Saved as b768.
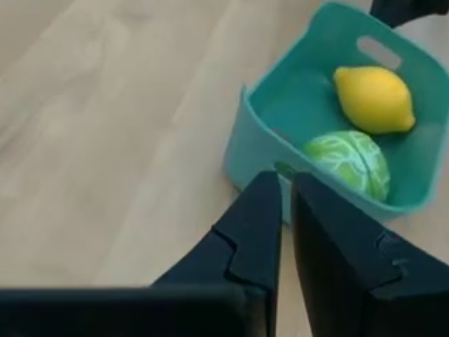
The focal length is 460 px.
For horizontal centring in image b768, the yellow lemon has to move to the left.
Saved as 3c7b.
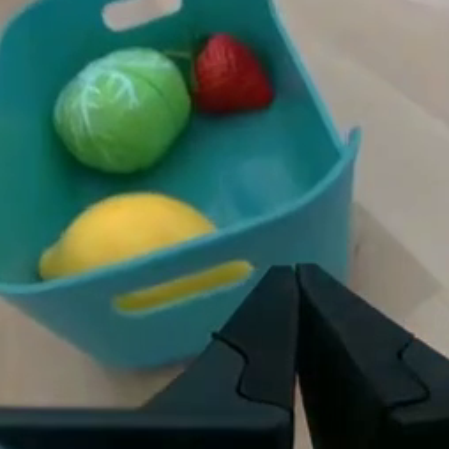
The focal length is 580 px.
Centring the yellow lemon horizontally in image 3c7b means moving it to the right.
